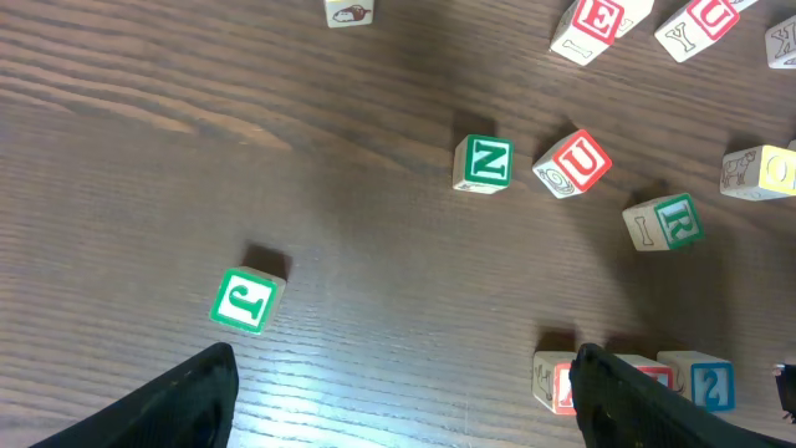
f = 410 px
Which horizontal direction must the cube near (250, 291) itself travel to be centred in the picture?
Right.

With the cube near (250, 291) as the goal, is the required motion of the block near (573, 166) to the left or to the right in the image?
Left.

Would a 0.06m gap between the fingers be too small for the block near (573, 166)? (Y/N)
N.

Is the cube near (250, 291) too wide to fit between gripper fingers that open to 0.049m? (Y/N)
N.

In image coordinates, must the block near (573, 166) move up or down to reach the cube near (250, 291)?
Down.

